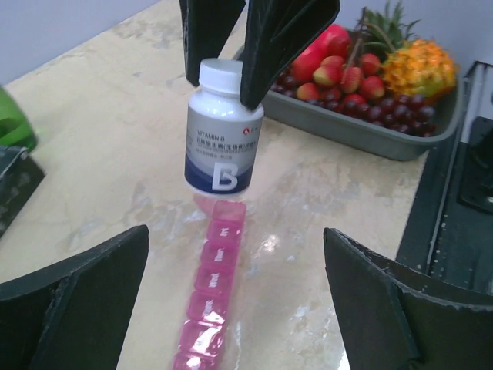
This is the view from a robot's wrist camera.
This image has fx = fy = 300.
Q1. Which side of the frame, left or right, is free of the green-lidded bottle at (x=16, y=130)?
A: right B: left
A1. A: right

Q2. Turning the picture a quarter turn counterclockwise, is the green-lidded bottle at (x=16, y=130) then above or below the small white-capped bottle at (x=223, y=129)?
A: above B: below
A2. B: below

